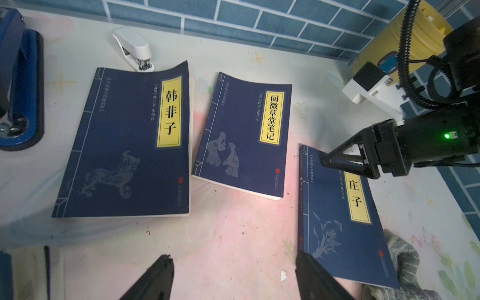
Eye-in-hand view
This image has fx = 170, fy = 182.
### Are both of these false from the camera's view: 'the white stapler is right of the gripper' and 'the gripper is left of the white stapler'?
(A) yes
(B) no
A

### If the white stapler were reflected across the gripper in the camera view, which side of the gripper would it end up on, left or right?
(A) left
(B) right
B

